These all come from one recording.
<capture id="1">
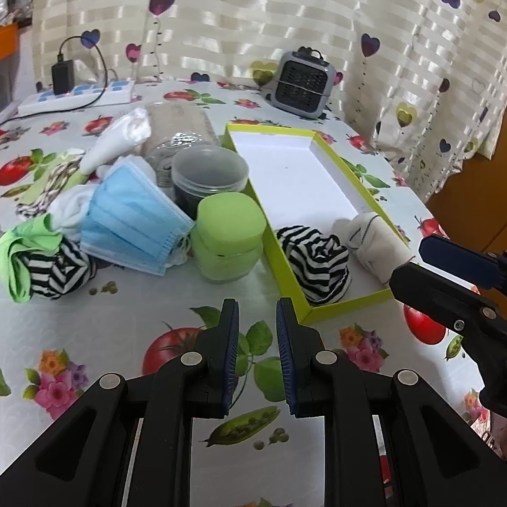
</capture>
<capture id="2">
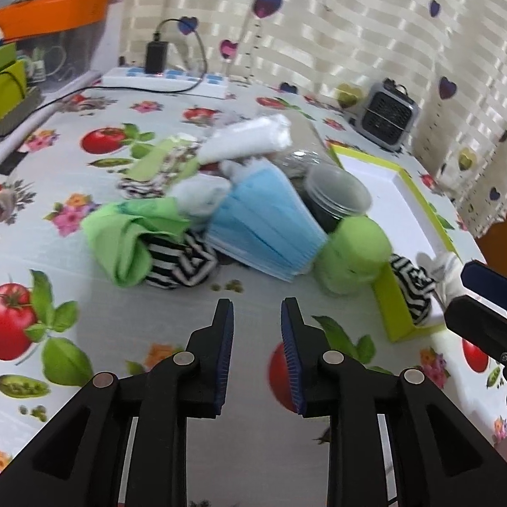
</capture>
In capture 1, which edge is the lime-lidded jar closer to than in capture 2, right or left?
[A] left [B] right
A
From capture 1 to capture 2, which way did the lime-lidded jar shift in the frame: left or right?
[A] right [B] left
A
